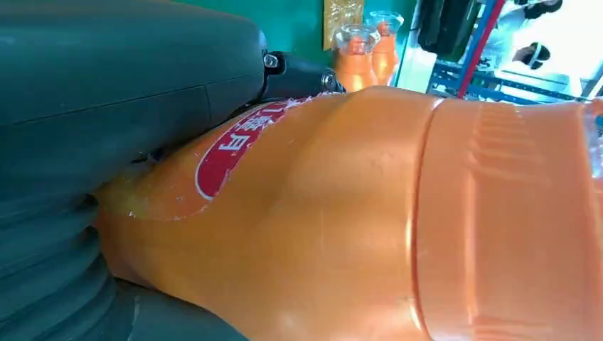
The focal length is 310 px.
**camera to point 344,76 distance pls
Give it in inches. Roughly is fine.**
17

